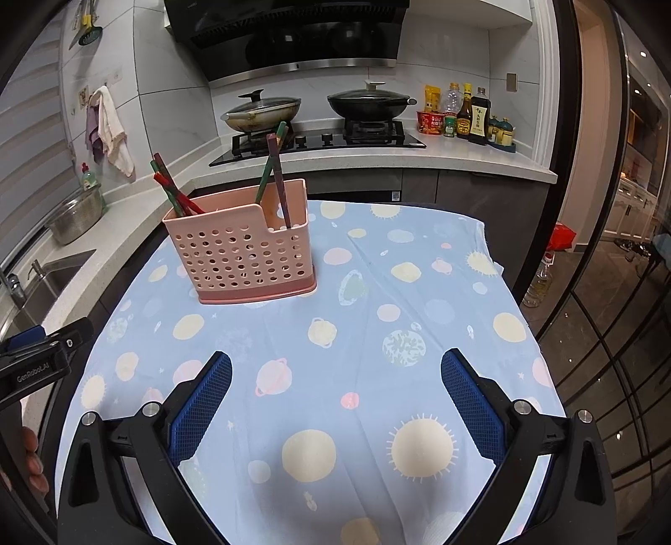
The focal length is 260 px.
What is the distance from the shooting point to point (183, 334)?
31.3 cm

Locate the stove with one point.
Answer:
[319, 138]

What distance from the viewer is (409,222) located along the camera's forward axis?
1.612ft

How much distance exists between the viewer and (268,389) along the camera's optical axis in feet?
0.841

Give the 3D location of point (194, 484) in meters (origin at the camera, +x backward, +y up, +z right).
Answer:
(-0.169, -0.200, -0.141)

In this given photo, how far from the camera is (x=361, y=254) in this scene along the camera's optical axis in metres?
0.426

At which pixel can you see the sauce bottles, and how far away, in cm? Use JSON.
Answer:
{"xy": [466, 113], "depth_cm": 87.3}

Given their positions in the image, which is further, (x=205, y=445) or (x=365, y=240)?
(x=365, y=240)

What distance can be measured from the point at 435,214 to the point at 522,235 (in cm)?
66.8

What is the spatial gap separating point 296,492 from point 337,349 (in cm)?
16.6

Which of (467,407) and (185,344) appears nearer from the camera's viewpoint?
(467,407)

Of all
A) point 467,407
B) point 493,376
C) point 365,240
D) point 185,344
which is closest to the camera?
point 467,407

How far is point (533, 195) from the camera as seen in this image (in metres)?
0.743

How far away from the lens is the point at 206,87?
0.891 meters

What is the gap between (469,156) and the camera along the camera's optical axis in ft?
2.324

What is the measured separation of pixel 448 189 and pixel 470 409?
0.835 metres

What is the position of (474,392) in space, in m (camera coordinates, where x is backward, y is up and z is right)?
(-0.072, -0.037, 0.046)

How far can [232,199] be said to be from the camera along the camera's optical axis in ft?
1.049

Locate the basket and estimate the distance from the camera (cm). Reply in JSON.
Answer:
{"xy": [243, 252], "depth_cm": 30.6}

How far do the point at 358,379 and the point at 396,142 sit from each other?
2.680 feet
